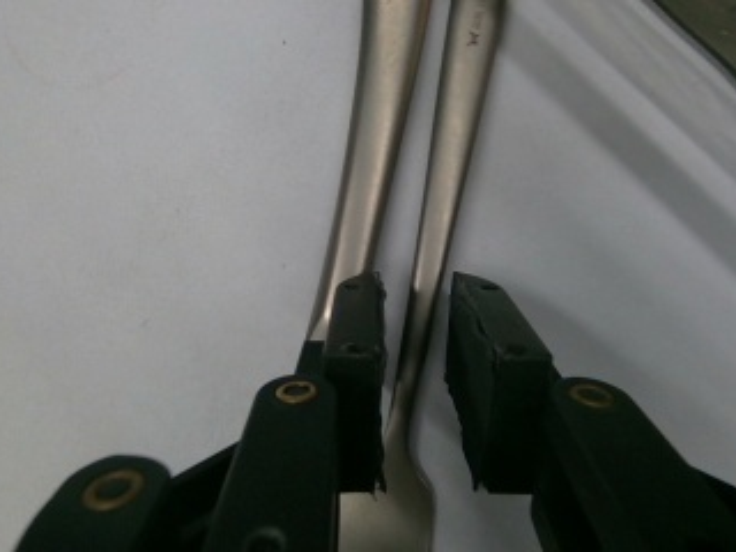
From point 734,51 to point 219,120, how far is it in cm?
11.5

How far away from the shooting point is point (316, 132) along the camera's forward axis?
0.118 m

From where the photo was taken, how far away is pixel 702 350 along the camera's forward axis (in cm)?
10.9

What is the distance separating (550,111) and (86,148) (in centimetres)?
11.1

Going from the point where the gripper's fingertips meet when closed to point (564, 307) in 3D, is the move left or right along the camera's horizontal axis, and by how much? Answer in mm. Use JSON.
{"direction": "right", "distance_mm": 36}

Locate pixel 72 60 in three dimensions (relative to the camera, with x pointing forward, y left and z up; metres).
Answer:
(0.123, 0.073, 0.053)

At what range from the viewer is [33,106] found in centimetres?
12.3

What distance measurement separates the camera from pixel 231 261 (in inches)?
4.61

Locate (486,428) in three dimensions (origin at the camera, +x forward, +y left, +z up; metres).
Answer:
(0.071, -0.017, -0.022)

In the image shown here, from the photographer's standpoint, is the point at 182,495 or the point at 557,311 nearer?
the point at 182,495

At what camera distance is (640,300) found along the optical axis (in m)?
0.111

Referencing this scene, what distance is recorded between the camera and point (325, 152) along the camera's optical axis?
0.117 meters

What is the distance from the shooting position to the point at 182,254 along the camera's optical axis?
0.387 feet

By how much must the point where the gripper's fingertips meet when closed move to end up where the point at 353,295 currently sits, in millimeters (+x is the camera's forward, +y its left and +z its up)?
(-26, 11, 3)

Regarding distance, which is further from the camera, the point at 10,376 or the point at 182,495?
the point at 10,376

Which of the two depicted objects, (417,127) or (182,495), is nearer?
(182,495)

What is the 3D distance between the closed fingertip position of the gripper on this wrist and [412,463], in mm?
36

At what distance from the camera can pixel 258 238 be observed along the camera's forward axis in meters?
0.117

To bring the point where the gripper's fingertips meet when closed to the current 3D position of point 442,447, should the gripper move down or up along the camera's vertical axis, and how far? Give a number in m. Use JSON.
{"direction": "down", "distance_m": 0.032}

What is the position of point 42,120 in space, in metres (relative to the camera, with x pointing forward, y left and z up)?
(0.122, 0.080, 0.038)

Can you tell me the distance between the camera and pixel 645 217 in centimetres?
11.2

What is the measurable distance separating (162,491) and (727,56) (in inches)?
5.27

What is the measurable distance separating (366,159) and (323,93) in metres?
0.020

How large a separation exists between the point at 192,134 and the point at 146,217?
23 mm
